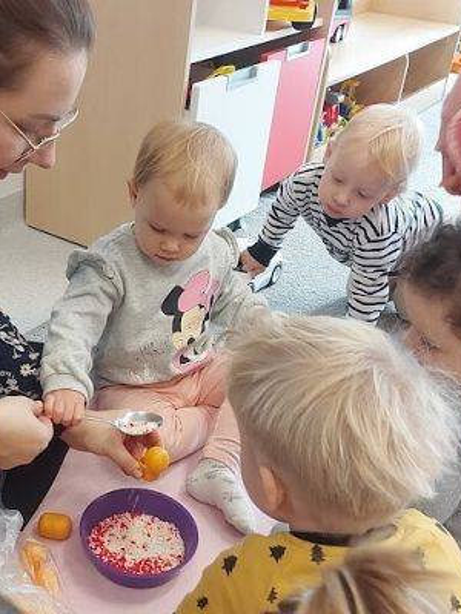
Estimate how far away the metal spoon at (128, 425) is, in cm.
122.3
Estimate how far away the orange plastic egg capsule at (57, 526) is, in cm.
117.6
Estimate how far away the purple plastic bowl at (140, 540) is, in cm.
119.7
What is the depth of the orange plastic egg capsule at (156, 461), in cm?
120.0
